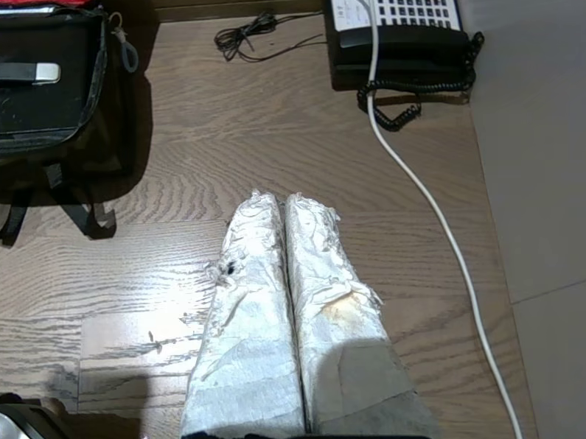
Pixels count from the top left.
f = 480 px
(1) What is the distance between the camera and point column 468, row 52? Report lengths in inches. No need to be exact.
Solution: roughly 29 inches
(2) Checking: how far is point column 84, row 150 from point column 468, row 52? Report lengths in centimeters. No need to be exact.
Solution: roughly 57 centimeters
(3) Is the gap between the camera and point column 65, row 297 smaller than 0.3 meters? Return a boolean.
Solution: false
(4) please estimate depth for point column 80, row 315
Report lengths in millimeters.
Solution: roughly 638 millimeters
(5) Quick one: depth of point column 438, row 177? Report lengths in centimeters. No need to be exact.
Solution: roughly 74 centimeters
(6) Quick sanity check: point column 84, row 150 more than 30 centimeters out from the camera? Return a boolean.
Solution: true
